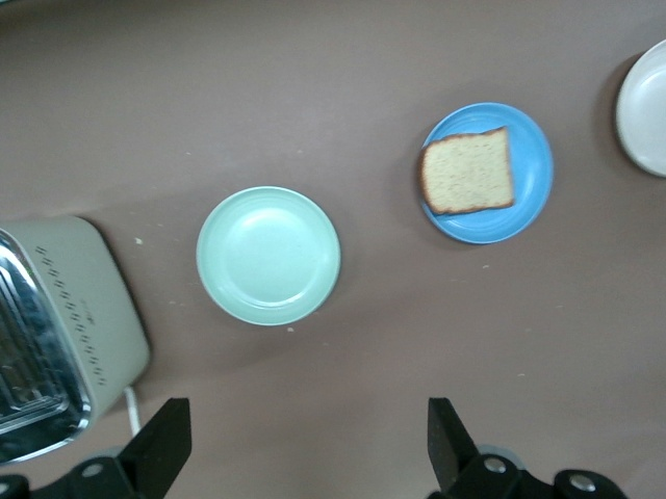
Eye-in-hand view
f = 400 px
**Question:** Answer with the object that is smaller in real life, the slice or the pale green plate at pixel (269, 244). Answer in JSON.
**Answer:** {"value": "slice"}

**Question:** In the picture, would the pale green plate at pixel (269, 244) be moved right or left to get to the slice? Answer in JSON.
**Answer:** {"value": "right"}

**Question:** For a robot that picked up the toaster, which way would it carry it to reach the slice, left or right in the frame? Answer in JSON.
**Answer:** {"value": "right"}

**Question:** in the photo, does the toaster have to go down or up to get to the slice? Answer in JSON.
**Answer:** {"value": "up"}

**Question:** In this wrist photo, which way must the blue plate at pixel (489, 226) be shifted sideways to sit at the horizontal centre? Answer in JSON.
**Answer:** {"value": "left"}

